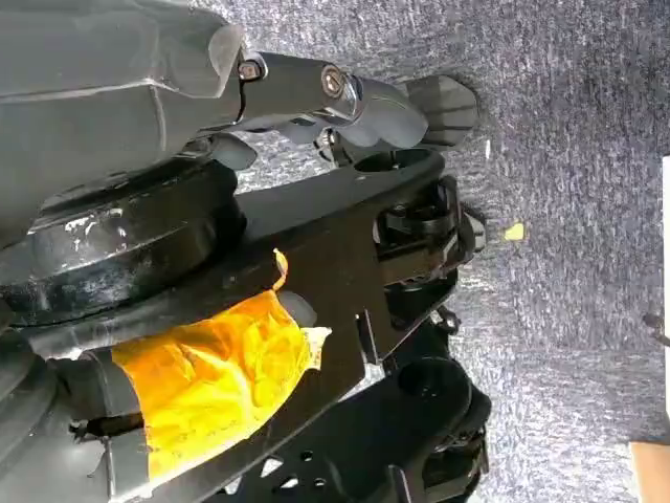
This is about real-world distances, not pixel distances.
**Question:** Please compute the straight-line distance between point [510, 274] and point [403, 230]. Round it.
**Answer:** approximately 42 centimetres

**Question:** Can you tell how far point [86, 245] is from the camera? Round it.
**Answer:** approximately 13 centimetres

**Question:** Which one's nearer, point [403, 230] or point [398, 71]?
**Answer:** point [403, 230]

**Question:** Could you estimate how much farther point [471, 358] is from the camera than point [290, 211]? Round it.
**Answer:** approximately 50 centimetres

